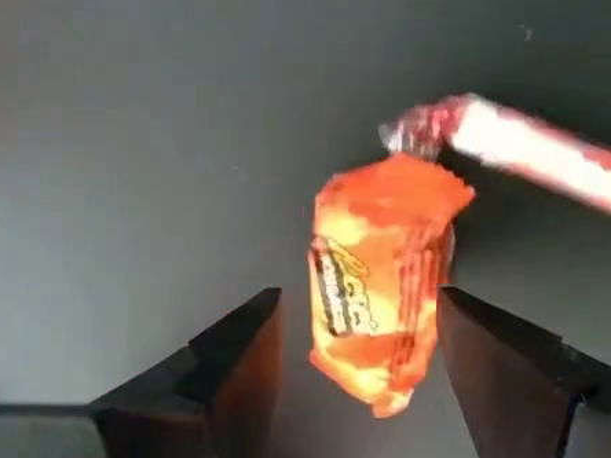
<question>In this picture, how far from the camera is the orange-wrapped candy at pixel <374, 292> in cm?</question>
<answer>It's 10.7 cm away.</answer>
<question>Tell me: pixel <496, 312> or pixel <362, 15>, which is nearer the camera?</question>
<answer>pixel <496, 312></answer>
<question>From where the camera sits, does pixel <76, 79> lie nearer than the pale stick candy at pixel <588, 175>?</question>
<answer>No.</answer>
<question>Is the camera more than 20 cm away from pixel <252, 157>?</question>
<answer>No.</answer>
